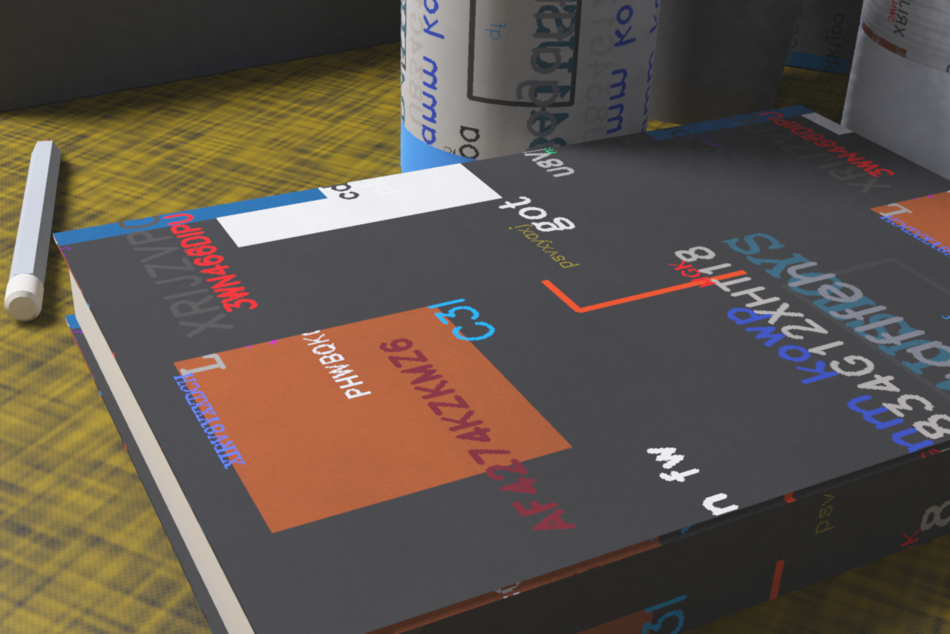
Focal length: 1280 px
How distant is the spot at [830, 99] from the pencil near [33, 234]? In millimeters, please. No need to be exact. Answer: Approximately 253 millimeters.
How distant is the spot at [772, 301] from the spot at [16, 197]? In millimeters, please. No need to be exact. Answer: Approximately 196 millimeters.
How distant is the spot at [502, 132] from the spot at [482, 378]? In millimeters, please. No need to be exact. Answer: Approximately 110 millimeters.
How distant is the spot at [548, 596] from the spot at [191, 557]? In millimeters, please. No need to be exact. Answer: Approximately 64 millimeters.
